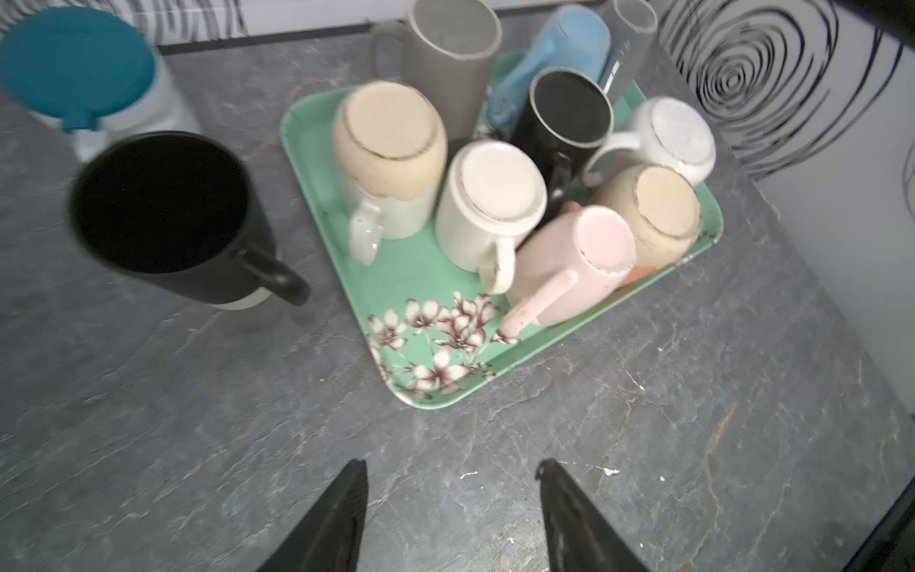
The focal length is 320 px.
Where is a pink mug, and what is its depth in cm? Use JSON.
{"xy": [574, 262], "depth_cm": 23.0}
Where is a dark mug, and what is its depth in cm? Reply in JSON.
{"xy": [570, 108], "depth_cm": 27.4}
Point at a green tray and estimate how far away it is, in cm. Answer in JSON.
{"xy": [411, 282], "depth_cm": 30.0}
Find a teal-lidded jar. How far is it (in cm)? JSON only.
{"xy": [74, 65], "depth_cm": 21.2}
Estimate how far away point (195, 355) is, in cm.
24.9
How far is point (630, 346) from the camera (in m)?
0.34
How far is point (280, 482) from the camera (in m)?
0.24
